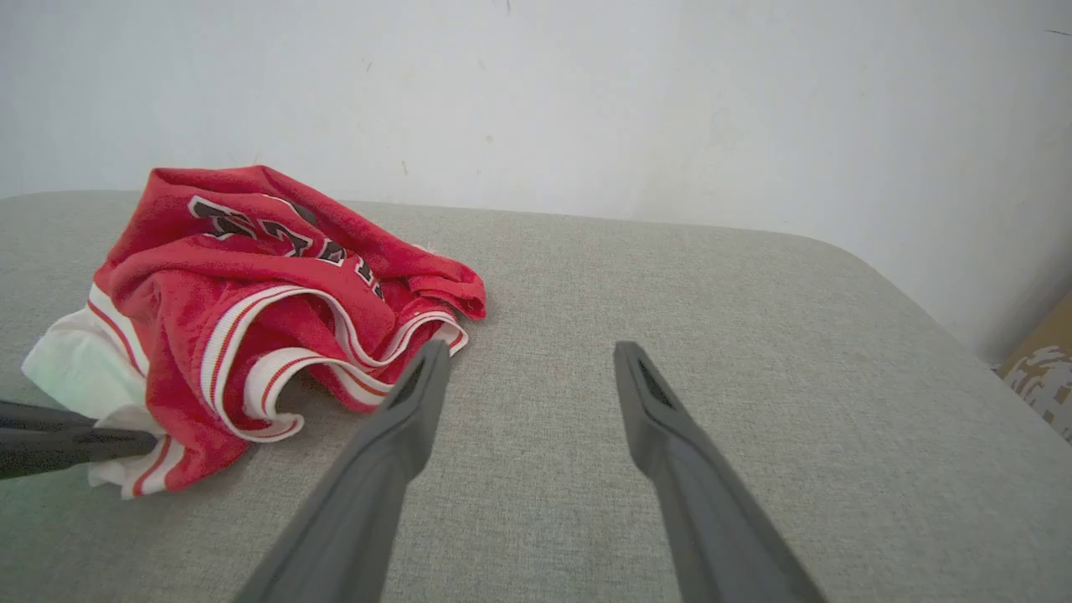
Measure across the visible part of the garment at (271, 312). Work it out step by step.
Physical size ~ 16.9 cm
Endpoints: (150, 493), (343, 207)
Size in pixels = sqrt((343 - 150)**2 + (493 - 207)**2) = 345 px
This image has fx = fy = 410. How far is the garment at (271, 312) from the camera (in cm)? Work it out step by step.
Depth = focal length * physical size / size in pixels = 410 * 16.9 / 345 = 20.1 cm
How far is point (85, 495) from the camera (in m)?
0.17
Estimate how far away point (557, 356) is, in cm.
24.9
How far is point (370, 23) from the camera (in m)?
0.49
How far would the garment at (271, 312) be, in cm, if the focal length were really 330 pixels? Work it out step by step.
Depth = focal length * physical size / size in pixels = 330 * 16.9 / 345 = 16.2 cm
